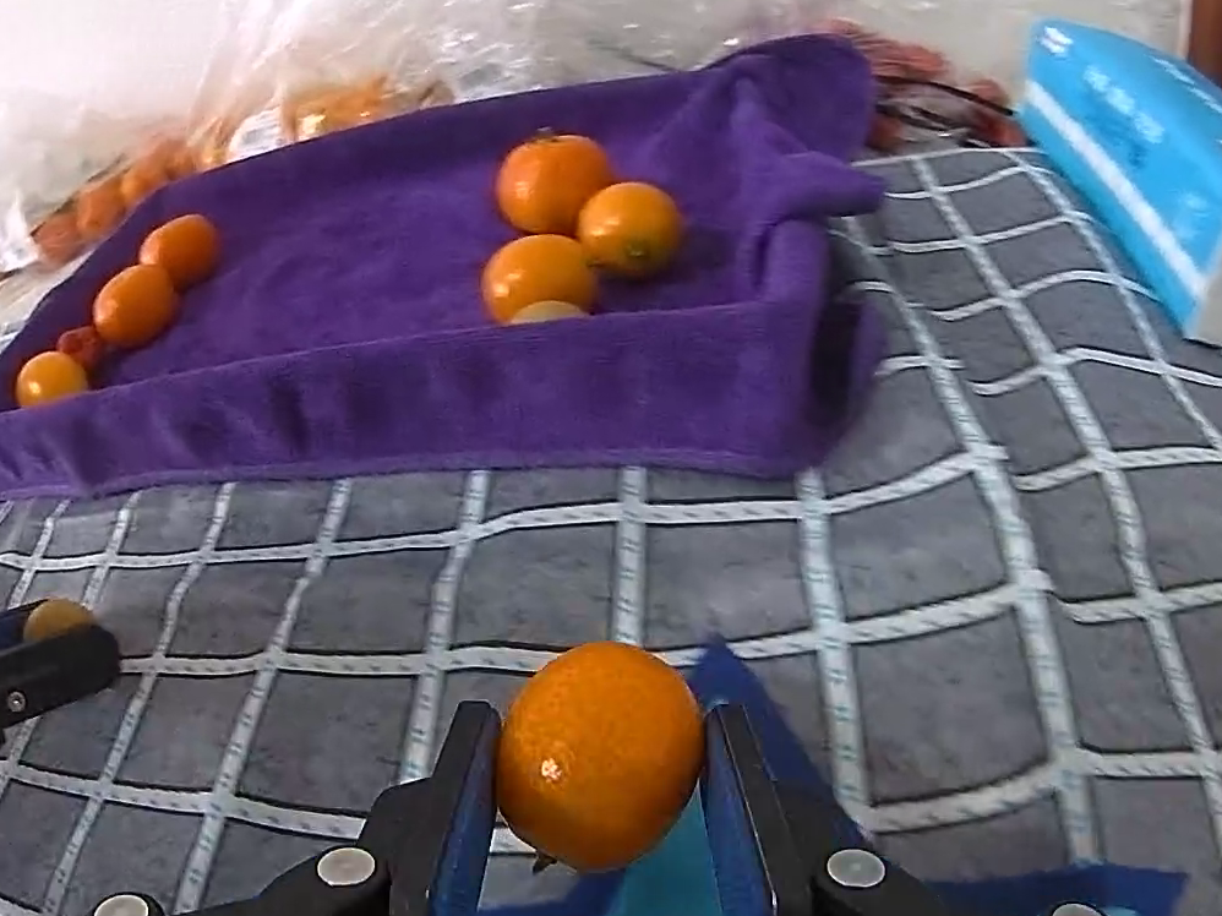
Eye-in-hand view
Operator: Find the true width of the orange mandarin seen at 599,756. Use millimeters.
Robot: 30 mm
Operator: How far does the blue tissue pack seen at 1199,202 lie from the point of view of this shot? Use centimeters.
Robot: 15.8 cm
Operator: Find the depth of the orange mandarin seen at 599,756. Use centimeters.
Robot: 10.1 cm
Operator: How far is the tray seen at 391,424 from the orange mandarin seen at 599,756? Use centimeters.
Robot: 12.4 cm
